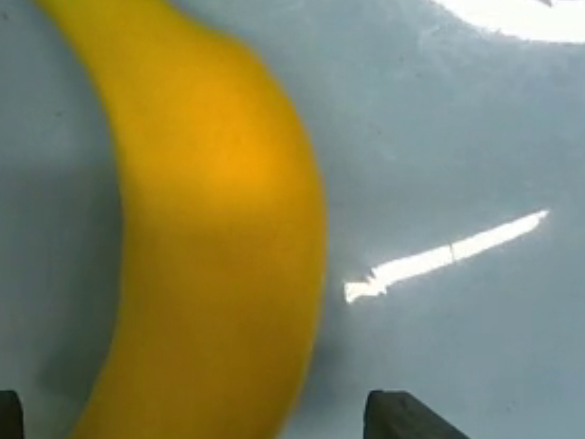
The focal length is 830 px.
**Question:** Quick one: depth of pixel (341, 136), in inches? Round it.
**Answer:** That's 6 inches.

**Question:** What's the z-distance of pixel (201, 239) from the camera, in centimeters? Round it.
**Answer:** 13 centimeters from the camera.

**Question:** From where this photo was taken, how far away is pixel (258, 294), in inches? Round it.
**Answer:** The camera is 5 inches from pixel (258, 294).

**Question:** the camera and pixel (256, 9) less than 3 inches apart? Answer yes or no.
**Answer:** No

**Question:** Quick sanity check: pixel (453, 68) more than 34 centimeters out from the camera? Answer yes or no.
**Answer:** No

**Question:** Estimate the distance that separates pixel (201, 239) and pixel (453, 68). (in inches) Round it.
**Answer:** Close to 2 inches.

